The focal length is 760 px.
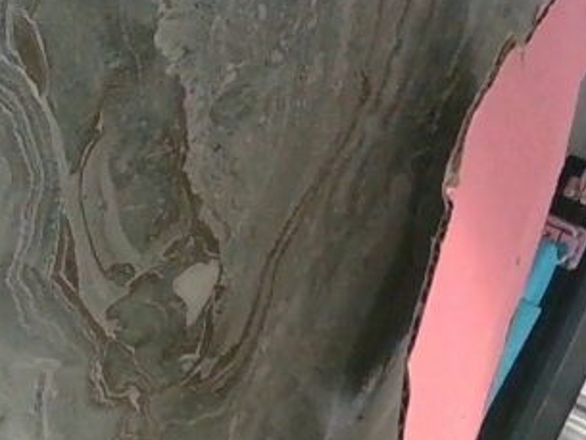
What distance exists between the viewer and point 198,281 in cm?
23.3

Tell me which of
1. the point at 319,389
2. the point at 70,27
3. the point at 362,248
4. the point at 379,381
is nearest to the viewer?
the point at 70,27

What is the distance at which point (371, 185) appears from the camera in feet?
0.980

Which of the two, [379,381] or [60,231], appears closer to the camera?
[60,231]

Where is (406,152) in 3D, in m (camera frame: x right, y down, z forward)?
(0.047, -0.028, 0.313)

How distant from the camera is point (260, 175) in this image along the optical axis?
23.7 centimetres

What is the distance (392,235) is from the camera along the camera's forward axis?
336 mm

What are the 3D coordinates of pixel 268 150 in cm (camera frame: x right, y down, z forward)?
(-0.7, -2.1, 23.4)

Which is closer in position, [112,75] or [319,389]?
[112,75]

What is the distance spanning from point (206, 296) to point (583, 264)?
29.2 cm

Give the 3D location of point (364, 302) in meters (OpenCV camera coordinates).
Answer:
(0.033, 0.038, 0.340)

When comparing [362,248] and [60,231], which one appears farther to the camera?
[362,248]

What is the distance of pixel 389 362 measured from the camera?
0.398 m

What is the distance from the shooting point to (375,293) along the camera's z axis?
0.345 meters

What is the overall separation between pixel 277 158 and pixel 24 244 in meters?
0.089

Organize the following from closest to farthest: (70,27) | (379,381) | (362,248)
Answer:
(70,27) < (362,248) < (379,381)

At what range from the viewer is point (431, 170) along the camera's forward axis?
0.341 metres

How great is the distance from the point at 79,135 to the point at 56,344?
5.5 centimetres

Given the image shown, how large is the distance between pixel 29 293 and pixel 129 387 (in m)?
0.056

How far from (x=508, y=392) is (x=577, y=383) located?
15.5cm

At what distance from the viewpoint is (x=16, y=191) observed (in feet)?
0.551

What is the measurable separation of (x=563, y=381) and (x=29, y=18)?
1.510ft

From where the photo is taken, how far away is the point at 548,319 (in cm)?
45.1
